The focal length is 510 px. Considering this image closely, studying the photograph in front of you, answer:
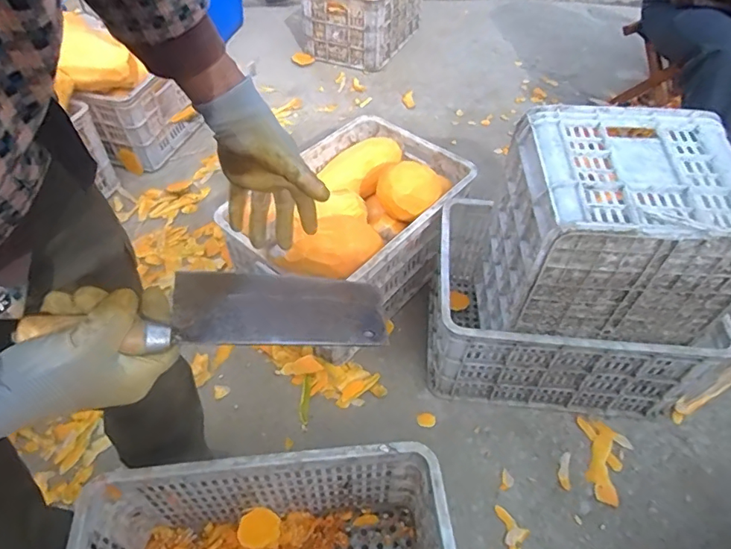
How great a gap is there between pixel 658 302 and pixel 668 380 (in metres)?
0.217

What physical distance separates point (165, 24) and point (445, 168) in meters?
0.871

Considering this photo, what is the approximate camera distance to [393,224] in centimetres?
112.4

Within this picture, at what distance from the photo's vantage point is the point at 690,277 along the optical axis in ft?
2.499

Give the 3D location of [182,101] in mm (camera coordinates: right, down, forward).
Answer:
(-558, -529, 1537)

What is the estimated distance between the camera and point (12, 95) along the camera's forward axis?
0.215 m

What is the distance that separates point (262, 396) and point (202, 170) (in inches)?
31.10

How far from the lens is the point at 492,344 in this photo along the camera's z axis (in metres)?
0.903

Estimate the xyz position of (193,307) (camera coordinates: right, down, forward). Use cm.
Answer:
(-13.6, 2.6, 39.9)

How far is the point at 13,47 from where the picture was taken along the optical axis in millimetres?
200

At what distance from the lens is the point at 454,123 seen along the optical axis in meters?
1.721

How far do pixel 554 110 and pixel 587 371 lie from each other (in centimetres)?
47.7

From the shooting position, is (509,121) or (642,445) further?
(509,121)

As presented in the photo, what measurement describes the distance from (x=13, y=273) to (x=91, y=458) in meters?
0.703

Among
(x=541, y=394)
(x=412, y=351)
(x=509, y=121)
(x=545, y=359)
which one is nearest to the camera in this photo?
(x=545, y=359)

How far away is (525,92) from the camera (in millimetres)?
1830

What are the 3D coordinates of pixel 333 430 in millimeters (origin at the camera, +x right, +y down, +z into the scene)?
(-65, 315, 1023)

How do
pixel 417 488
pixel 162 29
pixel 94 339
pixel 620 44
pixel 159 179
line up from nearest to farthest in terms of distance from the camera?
pixel 94 339 → pixel 162 29 → pixel 417 488 → pixel 159 179 → pixel 620 44

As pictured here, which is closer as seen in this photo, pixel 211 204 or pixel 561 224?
pixel 561 224

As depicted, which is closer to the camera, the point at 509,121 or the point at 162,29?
the point at 162,29

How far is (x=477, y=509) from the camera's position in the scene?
936 mm

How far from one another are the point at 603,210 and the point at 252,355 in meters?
0.746

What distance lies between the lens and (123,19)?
1.317ft
